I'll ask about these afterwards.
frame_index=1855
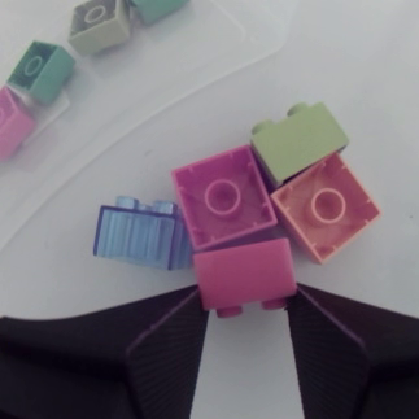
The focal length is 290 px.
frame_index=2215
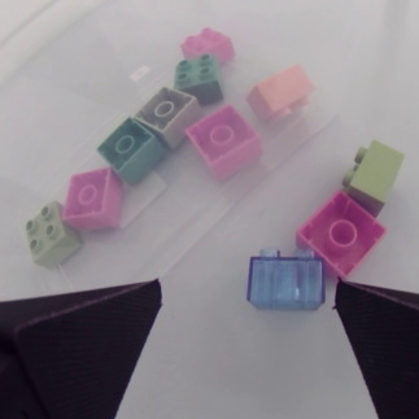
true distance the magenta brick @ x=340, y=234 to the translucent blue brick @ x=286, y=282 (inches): 1.5
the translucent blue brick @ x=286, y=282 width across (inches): 0.9
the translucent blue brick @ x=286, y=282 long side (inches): 1.2
